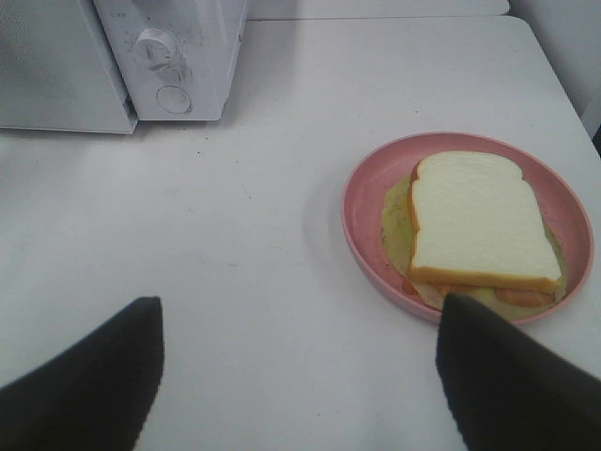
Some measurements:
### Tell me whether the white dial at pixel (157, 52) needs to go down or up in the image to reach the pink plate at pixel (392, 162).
down

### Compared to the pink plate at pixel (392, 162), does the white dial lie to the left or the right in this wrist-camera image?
left

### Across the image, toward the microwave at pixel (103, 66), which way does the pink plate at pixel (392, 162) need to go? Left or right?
left

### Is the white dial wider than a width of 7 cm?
no

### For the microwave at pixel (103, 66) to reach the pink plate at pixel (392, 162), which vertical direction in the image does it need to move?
down

